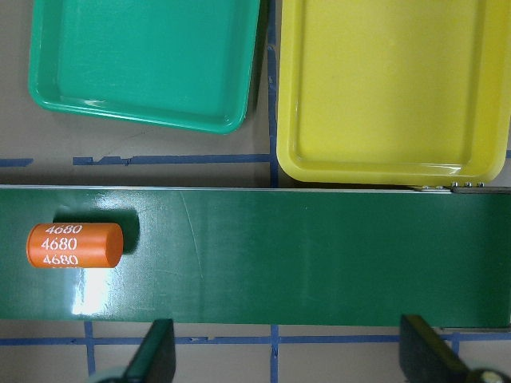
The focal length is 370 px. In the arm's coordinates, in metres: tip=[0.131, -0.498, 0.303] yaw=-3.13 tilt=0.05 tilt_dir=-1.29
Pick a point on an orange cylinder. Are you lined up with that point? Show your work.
Orange cylinder: pixel (56, 245)
Going straight down, the gripper lands at: (272, 231)
Error right in the picture: about -0.216 m
Error up in the picture: about -0.003 m
Picture right, in the arm's axes = (cos(yaw), sin(yaw)) = (cos(-3.13), sin(-3.13)) = (-1.000, -0.012)
Picture up, in the arm's axes = (-sin(yaw), cos(yaw)) = (0.012, -1.000)
Move = error right * picture right + error up * picture up = -0.216 * (-1.000, -0.012) + (-0.003) * (0.012, -1.000) = (0.216, 0.006) m
New position = tip + move = (0.131, -0.498) + (0.216, 0.006) = (0.347, -0.492) m
Length of the move = sqrt(0.216^2 + 0.006^2) = 0.216 m
Lined up (within 0.02 m)? 0.216 >= 0.02, so no
